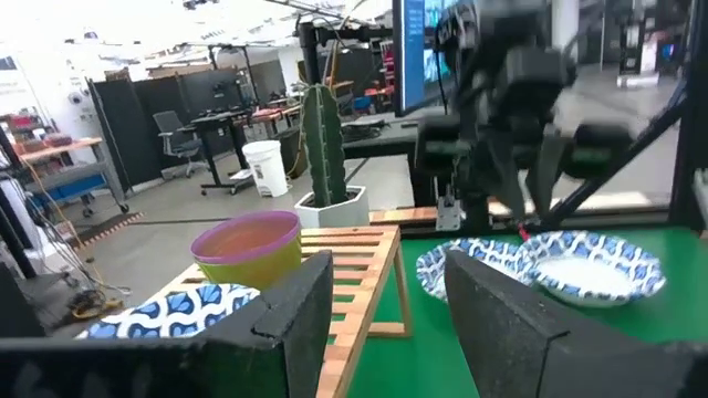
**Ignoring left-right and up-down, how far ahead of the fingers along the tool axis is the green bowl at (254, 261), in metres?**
0.204 m

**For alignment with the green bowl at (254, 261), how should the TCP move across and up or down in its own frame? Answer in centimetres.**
10.8 cm left, then 11.3 cm down

